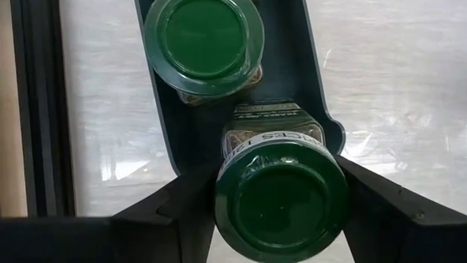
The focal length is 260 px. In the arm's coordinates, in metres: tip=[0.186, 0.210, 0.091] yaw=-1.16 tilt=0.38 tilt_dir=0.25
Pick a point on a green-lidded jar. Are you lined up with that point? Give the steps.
Green-lidded jar: at (203, 31)
Where the gripper would land: (277, 167)
Gap right in the image ≈ -0.029 m
Gap up in the image ≈ 0.052 m
Image right, in the arm's axes = (cos(yaw), sin(yaw)) = (cos(-1.16), sin(-1.16)) = (0.399, -0.917)
Image up, in the arm's axes = (-sin(yaw), cos(yaw)) = (0.917, 0.399)
Move = gap right × image right + gap up × image up = -0.029 × (0.399, -0.917) + 0.052 × (0.917, 0.399) = (0.036, 0.047) m
Target = tip + move = (0.186, 0.210) + (0.036, 0.047) = (0.222, 0.257) m
Distance to move = √(0.036² + 0.047²) = 0.059 m
Lined up (within 0.02 m)? 0.059 ≥ 0.02, so no
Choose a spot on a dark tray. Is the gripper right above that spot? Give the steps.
Dark tray: at (192, 124)
Where the gripper would land: (277, 167)
Gap right in the image ≈ -0.050 m
Gap up in the image ≈ 0.020 m
Image right, in the arm's axes = (cos(yaw), sin(yaw)) = (cos(-1.16), sin(-1.16)) = (0.399, -0.917)
Image up, in the arm's axes = (-sin(yaw), cos(yaw)) = (0.917, 0.399)
Move = gap right × image right + gap up × image up = -0.050 × (0.399, -0.917) + 0.020 × (0.917, 0.399) = (-0.002, 0.054) m
Target = tip + move = (0.186, 0.210) + (-0.002, 0.054) = (0.184, 0.264) m
Distance to move = √((-0.002)² + 0.054²) = 0.054 m
Lined up (within 0.02 m)? 0.054 ≥ 0.02, so no
